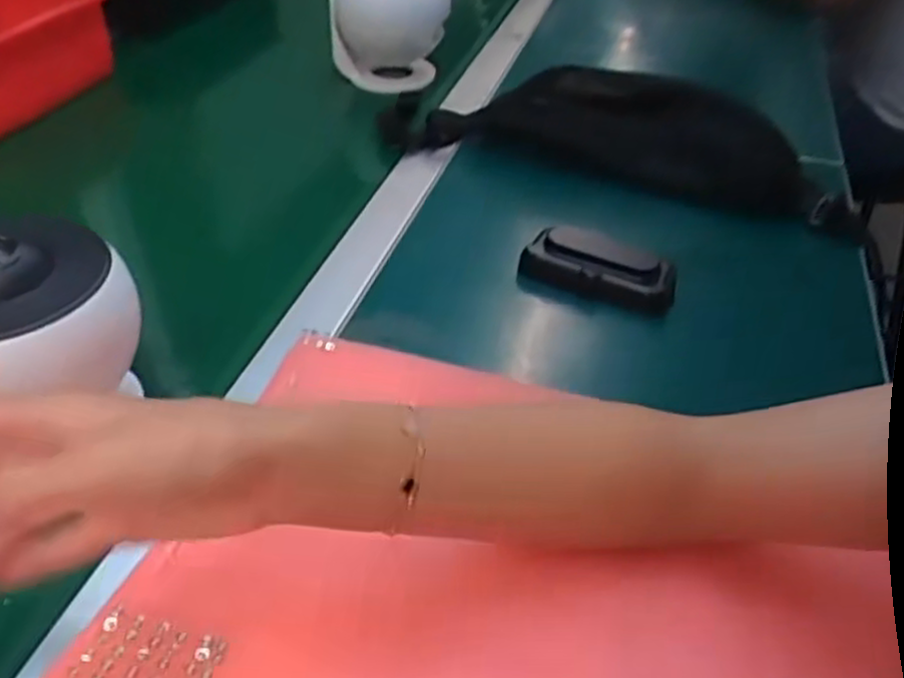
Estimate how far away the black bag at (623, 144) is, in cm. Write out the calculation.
Edges: (376, 123), (860, 221)
Actual span ≈ 41.8 cm
Apparent span = sqrt((860 - 376)^2 + (221 - 123)^2) = 494 px
Focal length ≈ 780 px
Distance = focal length * actual span / apparent span = 780 * 41.8 / 494 = 66.0 cm
